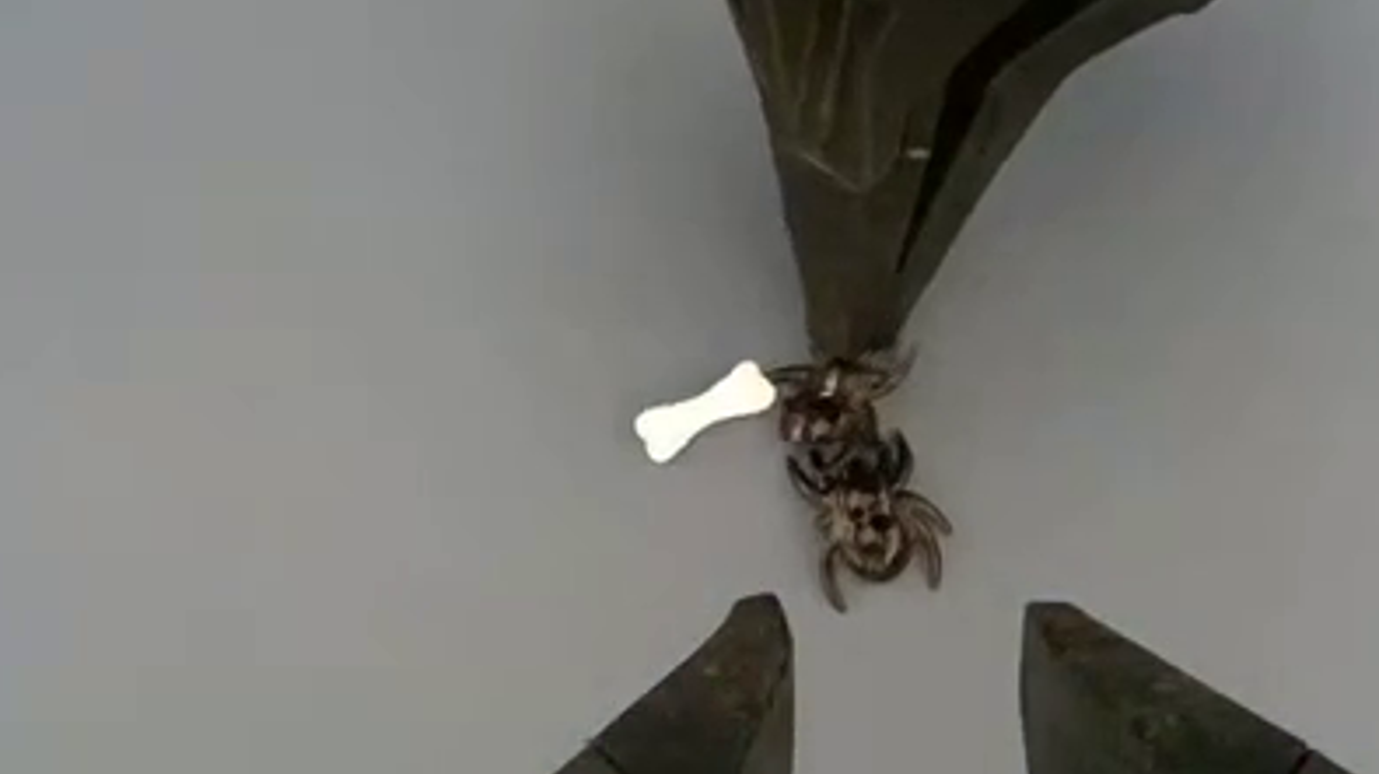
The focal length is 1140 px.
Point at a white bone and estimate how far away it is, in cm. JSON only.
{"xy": [740, 397], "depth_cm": 20.6}
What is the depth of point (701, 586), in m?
0.20
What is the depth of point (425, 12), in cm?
22.4
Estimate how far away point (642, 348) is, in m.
0.21
